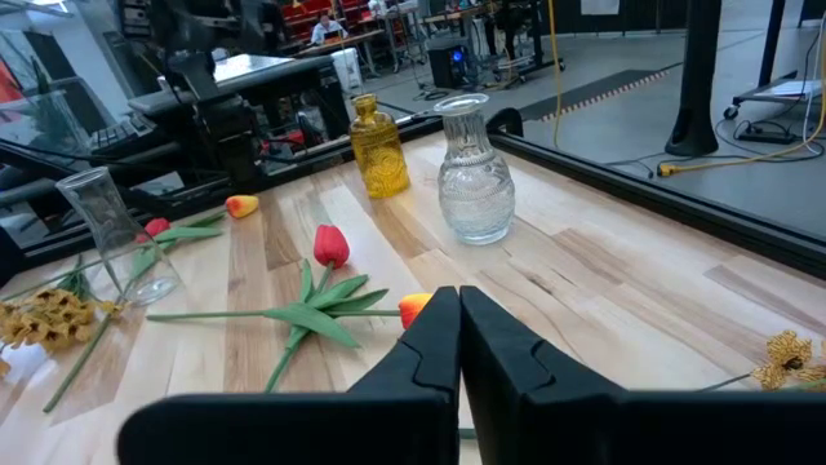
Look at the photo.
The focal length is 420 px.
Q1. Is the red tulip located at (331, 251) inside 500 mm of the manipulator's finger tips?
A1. Yes

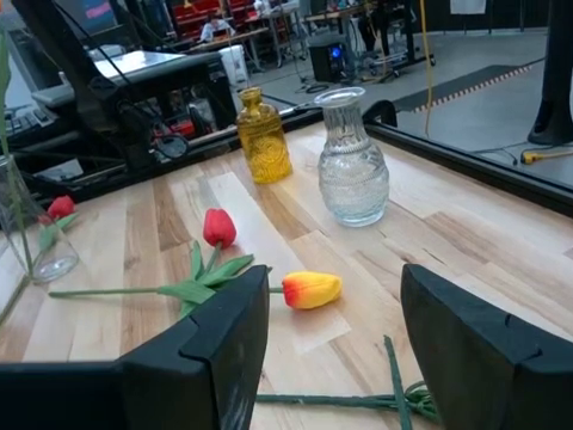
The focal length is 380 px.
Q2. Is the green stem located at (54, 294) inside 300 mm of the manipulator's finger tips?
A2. No

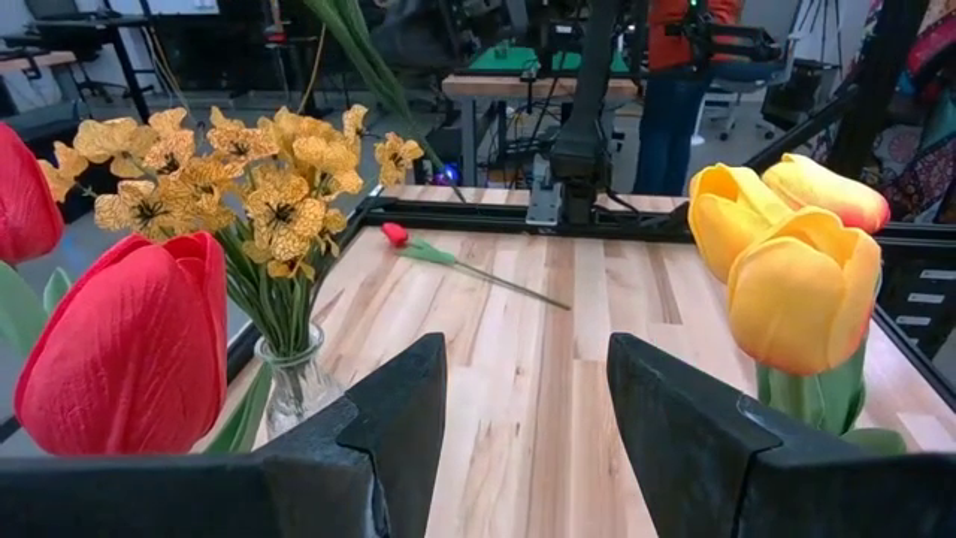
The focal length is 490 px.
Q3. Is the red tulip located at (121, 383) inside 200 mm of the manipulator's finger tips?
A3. Yes

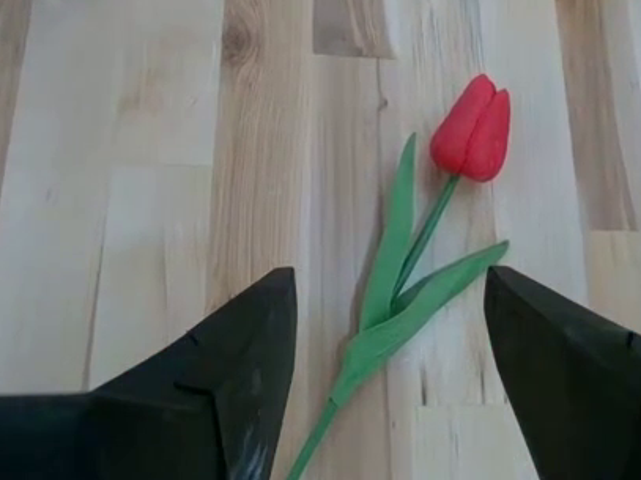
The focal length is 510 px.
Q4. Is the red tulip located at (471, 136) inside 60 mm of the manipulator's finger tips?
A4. No

